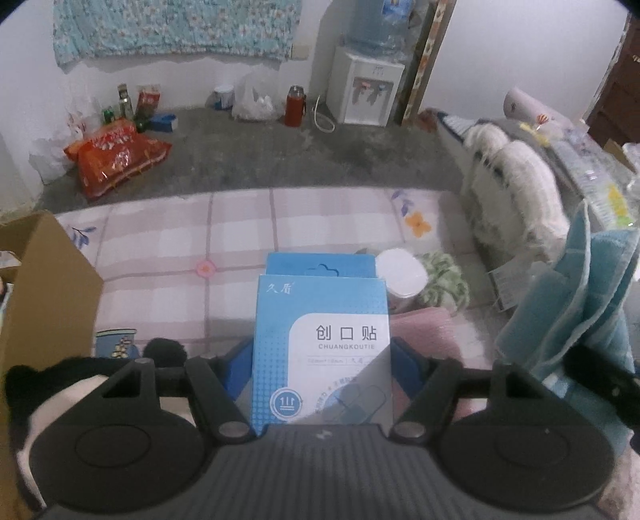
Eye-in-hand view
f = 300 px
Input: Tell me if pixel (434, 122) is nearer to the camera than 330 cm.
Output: yes
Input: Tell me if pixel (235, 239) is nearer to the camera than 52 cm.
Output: yes
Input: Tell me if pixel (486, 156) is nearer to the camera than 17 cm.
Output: no
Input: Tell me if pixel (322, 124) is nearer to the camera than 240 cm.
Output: yes
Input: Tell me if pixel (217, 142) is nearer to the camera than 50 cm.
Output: no
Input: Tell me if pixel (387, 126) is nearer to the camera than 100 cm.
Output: no
